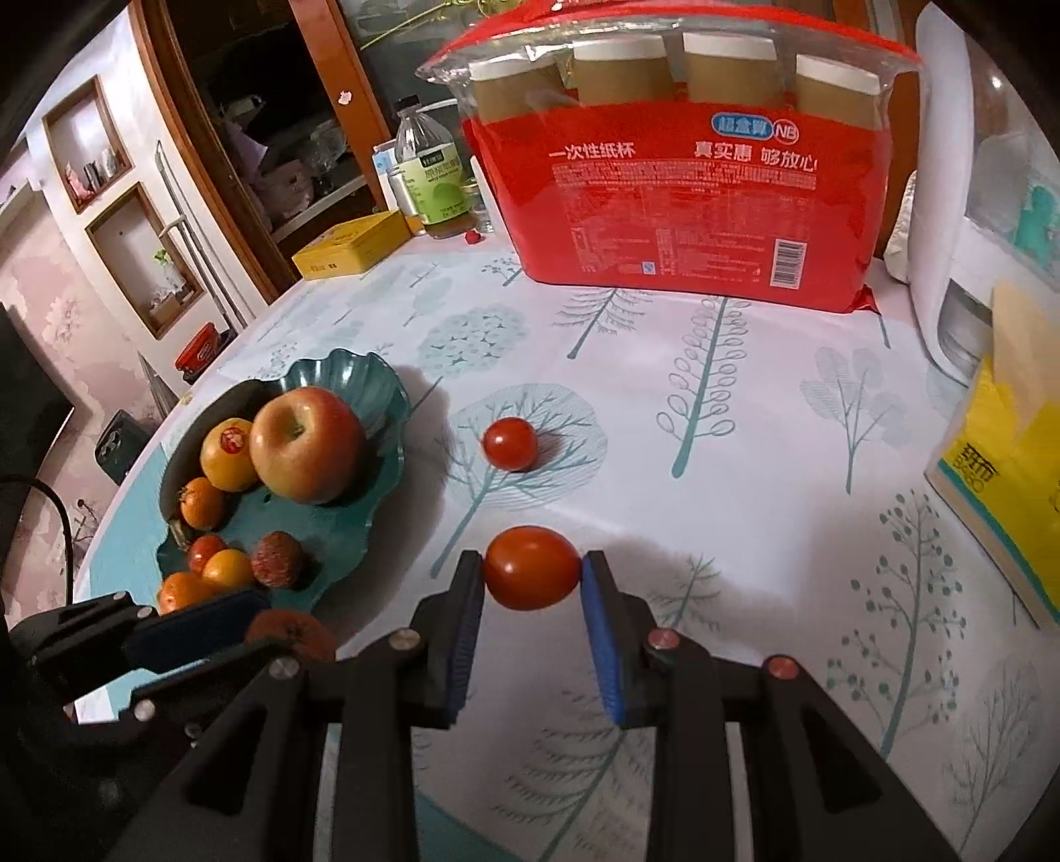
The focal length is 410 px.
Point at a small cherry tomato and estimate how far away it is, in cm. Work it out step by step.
Location: (509, 441)
Edge pixels: (506, 417), (513, 471)
Size in pixels = √((513 − 506)² + (471 − 417)²) = 54 px
Real size ≈ 2.6 cm
Depth = focal length × real size / size in pixels = 410 × 2.6 / 54 = 19.7 cm
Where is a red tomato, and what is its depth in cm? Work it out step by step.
Location: (531, 567)
Edge pixels: (532, 526), (532, 609)
Size in pixels = 609 − 526 = 83 px
Real size ≈ 2.5 cm
Depth = focal length × real size / size in pixels = 410 × 2.5 / 83 = 12.3 cm
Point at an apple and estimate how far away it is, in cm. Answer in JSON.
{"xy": [307, 438], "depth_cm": 18.7}
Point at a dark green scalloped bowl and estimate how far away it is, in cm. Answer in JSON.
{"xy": [332, 534], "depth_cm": 20.4}
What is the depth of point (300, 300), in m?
0.475
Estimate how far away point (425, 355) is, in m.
0.292
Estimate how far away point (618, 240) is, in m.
0.245
